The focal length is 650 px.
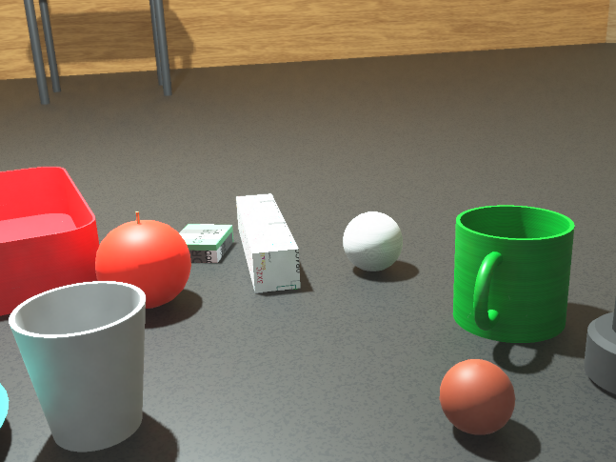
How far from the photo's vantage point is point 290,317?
0.54m

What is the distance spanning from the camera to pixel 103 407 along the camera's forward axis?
1.220 ft

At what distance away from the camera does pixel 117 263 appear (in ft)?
1.73

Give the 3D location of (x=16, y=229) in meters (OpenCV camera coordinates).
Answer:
(-0.354, -0.002, 0.792)

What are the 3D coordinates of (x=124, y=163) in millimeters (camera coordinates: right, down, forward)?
(-323, -119, 1146)

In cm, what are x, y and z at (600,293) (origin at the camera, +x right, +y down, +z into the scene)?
(25.0, 5.4, 55.8)

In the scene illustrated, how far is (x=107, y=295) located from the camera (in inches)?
16.35

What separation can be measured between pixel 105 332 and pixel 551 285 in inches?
12.21

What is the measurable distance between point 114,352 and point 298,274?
248 mm

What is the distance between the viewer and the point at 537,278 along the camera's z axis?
0.47m

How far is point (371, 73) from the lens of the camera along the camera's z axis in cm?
255.3

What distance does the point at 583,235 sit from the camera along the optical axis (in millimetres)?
698

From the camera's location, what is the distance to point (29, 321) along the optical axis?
390mm

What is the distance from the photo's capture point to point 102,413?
373 mm

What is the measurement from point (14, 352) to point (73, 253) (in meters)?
0.11
